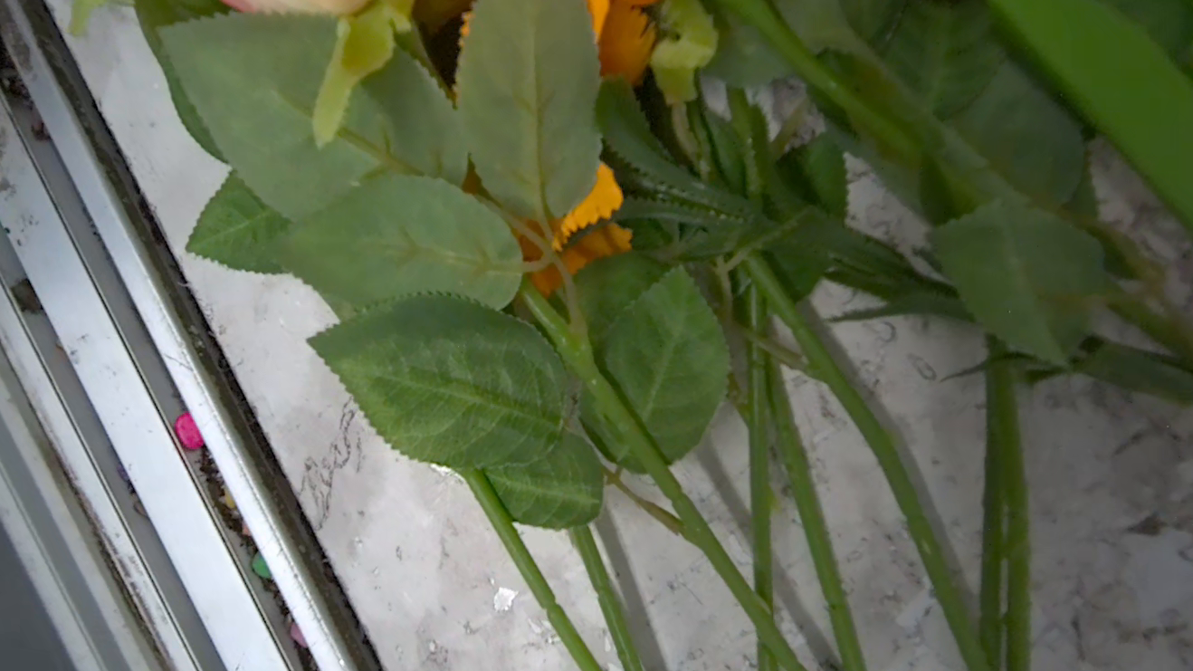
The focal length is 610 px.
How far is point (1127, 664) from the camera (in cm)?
16.9
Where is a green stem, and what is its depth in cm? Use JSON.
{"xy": [491, 503], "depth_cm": 16.2}
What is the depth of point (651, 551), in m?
0.185
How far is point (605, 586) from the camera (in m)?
0.172
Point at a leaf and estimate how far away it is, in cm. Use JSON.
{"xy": [454, 378], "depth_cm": 14.5}
